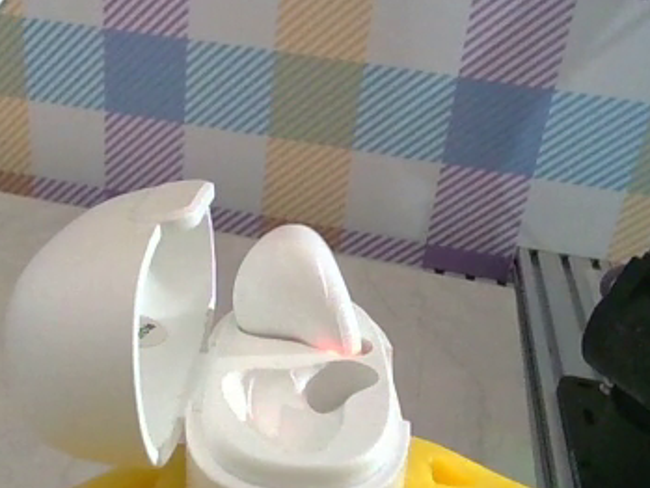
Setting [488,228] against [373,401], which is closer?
[373,401]

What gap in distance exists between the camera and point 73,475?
0.423 meters

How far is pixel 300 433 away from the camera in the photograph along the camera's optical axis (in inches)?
2.61

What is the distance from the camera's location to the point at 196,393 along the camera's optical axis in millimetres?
69

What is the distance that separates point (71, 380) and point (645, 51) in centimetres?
68.2

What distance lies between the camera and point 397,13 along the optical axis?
66.6 cm

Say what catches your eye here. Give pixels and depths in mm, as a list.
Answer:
- white charging case [291, 464]: 60 mm

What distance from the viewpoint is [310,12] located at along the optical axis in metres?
0.677

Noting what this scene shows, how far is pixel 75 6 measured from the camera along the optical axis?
0.708 meters

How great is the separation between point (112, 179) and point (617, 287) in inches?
21.88

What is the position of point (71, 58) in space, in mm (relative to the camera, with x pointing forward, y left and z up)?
(733, 261, 191)

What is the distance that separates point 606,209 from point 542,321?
15.9 centimetres

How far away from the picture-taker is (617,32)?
645 mm

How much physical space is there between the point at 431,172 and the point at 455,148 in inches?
1.34

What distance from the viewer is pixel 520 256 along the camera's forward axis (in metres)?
0.738

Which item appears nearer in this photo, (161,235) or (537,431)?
(161,235)

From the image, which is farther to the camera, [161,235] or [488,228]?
[488,228]

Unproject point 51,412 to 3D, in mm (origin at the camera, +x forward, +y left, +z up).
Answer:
(68, 26, -16)
